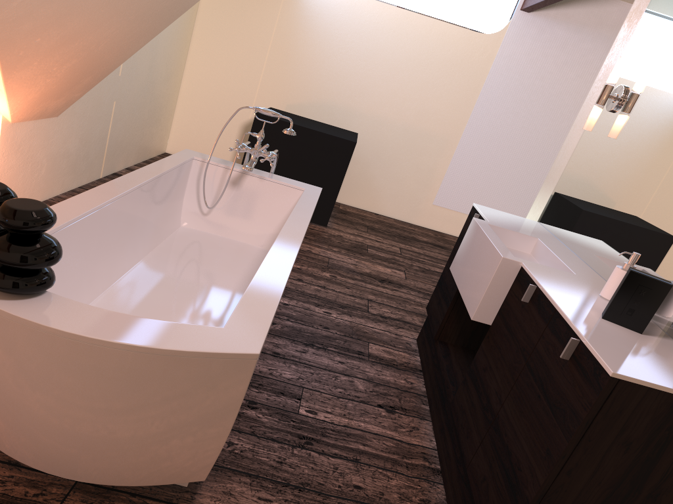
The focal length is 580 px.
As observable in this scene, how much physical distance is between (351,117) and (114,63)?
2902 millimetres

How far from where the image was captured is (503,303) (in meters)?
2.15

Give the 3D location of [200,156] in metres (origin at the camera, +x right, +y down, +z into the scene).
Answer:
(-0.74, -0.65, 3.18)

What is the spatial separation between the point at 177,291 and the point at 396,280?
219 cm

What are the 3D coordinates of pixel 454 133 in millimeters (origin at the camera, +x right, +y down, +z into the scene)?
(1187, -1428, 5858)

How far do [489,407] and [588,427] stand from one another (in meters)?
0.57

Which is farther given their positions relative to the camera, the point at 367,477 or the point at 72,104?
the point at 72,104

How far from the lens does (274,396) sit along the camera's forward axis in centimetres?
244

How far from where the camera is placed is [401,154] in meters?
5.95

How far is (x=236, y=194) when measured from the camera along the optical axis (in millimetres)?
3178

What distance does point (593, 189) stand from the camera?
2.58 m

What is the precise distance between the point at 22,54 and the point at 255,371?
1.64 meters

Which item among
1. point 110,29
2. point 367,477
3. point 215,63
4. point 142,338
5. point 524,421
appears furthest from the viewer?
point 215,63

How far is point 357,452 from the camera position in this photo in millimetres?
2253

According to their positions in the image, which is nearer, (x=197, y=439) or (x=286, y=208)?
(x=197, y=439)

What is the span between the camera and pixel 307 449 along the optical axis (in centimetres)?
218

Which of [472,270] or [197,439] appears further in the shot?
[472,270]

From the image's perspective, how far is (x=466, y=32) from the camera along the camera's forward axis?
18.2ft

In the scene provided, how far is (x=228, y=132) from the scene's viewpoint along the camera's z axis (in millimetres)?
5958

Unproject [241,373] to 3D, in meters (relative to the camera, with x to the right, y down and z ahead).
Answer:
(-0.23, 0.24, 1.39)

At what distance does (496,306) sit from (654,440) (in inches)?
32.8

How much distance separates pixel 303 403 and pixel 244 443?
402 millimetres

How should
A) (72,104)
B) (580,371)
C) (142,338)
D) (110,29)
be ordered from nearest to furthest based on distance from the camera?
(142,338) < (580,371) < (110,29) < (72,104)
